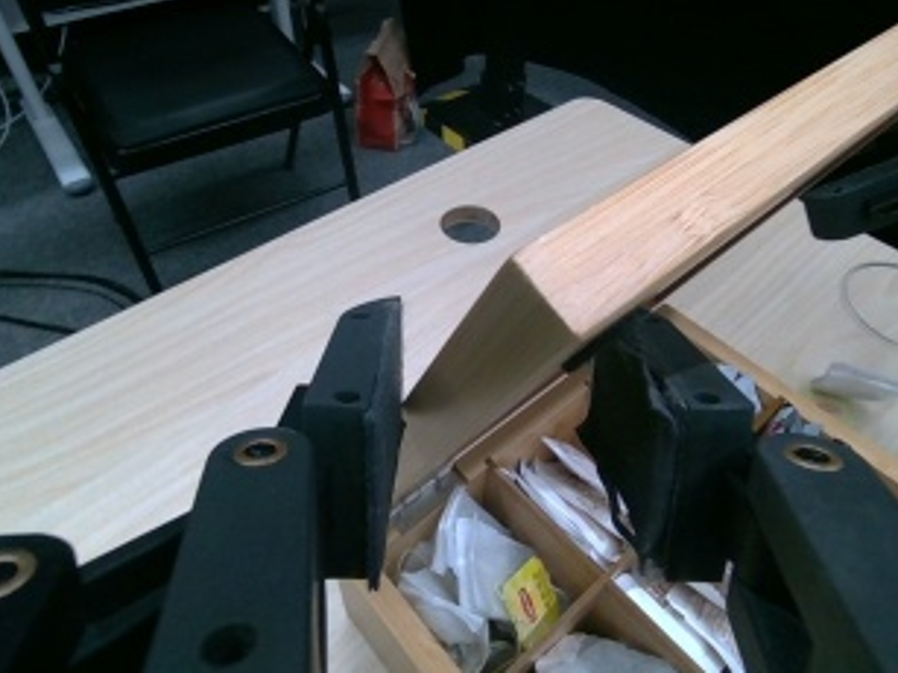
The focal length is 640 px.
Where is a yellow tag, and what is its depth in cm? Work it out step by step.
Position in the image: (530, 604)
Endpoints: (518, 569), (543, 635)
Size in pixels = √((543 - 518)² + (635 - 569)²) = 71 px
Actual size ≈ 2.8 cm
Distance from the camera = focal length · actual size / size in pixels = 640 · 2.8 / 71 = 25.2 cm
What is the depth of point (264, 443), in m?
0.07
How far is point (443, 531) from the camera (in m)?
0.27
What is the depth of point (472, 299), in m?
0.47
